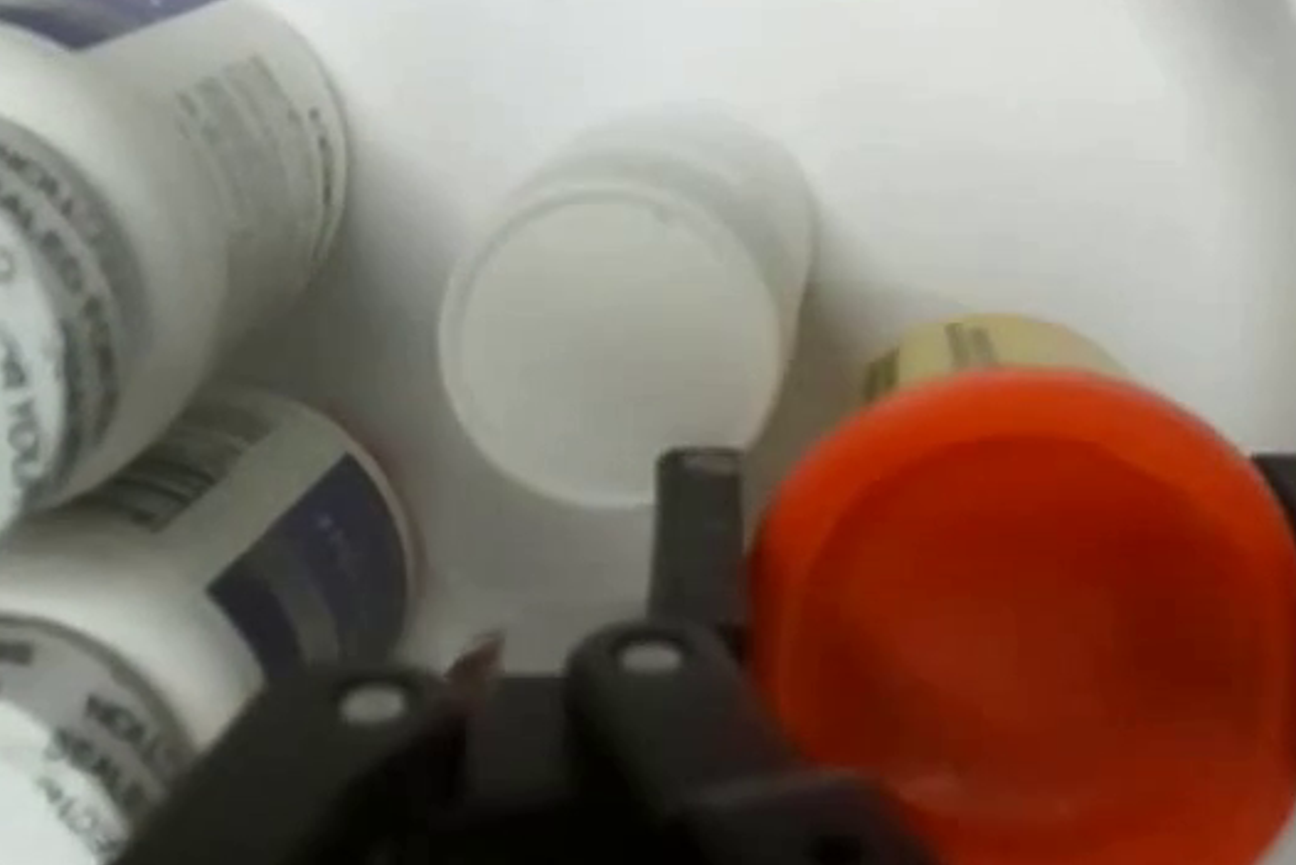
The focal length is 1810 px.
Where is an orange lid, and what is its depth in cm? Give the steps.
Position in the image: (1028, 577)
Endpoints: (832, 432), (1276, 834)
Span in pixels = sqrt((1276 - 832)**2 + (834 - 432)**2) = 599 px
True span ~ 4.9 cm
Distance = focal length * true span / span in pixels = 1810 * 4.9 / 599 = 14.8 cm
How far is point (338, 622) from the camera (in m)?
0.197
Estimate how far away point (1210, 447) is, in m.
0.149
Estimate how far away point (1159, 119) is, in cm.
20.6
